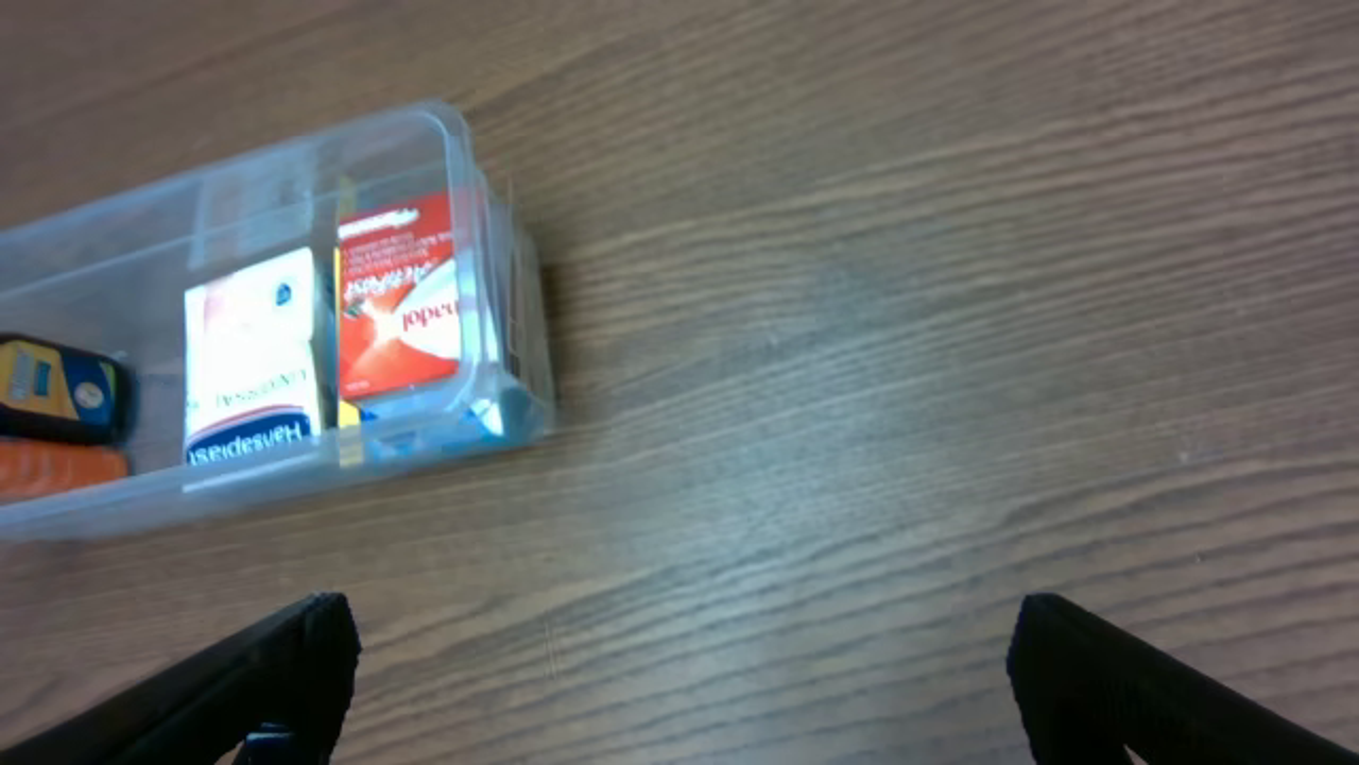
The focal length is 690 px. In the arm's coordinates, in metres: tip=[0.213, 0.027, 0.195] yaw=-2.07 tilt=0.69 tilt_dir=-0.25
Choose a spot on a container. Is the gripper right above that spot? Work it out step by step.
Container: at (100, 264)
Spot straight below the gripper: (775, 575)
Gap right in the image: about -0.320 m
Gap up in the image: about 0.146 m
Image right, in the arm's axes = (cos(yaw), sin(yaw)) = (cos(-2.07), sin(-2.07)) = (-0.479, -0.878)
Image up, in the arm's axes = (-sin(yaw), cos(yaw)) = (0.878, -0.479)
Move = gap right * image right + gap up * image up = -0.320 * (-0.479, -0.878) + 0.146 * (0.878, -0.479) = (0.281, 0.211) m
Target = tip + move = (0.213, 0.027) + (0.281, 0.211) = (0.494, 0.238) m
Length of the move = sqrt(0.281^2 + 0.211^2) = 0.351 m
Lined up (within 0.02 m)? 0.351 >= 0.02, so no
